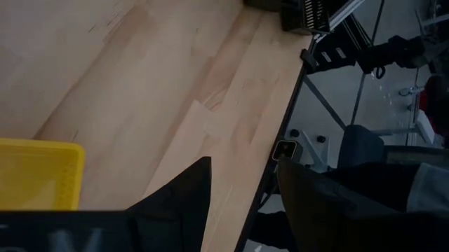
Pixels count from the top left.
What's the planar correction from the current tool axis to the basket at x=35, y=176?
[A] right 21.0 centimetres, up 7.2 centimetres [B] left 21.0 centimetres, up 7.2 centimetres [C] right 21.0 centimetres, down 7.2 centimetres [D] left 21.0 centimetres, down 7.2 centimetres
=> D
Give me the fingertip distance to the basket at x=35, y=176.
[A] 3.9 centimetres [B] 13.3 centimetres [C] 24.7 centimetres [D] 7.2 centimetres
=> C
